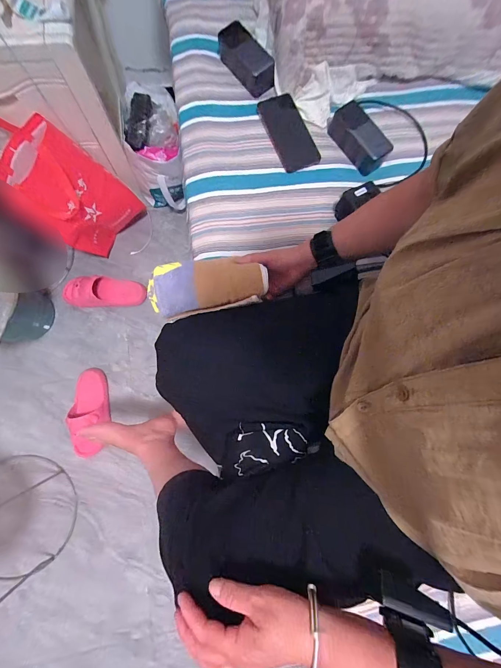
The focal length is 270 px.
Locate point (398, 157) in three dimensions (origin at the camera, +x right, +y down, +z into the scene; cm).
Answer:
(32.4, -38.5, 59.8)

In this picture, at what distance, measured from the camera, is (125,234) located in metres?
1.041

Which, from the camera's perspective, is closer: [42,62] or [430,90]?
[430,90]

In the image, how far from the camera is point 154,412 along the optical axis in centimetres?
95.1

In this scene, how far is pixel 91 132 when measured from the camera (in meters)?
0.891

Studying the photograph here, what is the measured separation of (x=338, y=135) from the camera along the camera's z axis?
21.91 inches

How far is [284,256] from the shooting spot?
1.498ft

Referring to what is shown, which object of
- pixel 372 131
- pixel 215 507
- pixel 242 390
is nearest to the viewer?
pixel 215 507

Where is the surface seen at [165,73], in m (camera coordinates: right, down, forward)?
(-0.353, -1.080, 1.133)

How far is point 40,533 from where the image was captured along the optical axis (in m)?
0.869

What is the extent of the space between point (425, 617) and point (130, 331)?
3.209 ft

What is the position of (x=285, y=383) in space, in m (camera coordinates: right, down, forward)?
(0.061, 0.085, 0.468)

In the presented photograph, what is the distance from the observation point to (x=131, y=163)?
3.258ft

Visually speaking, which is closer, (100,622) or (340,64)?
(340,64)

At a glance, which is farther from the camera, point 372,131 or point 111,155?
point 111,155

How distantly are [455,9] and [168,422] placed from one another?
110.2 cm

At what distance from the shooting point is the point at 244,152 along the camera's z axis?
1.831 feet

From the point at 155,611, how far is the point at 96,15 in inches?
78.17

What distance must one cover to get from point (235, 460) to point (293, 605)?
18.4 centimetres

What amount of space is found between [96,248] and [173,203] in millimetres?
330

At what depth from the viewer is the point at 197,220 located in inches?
21.01

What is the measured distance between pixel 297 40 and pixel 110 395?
1063 mm

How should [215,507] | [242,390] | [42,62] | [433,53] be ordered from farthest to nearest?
[42,62]
[433,53]
[242,390]
[215,507]
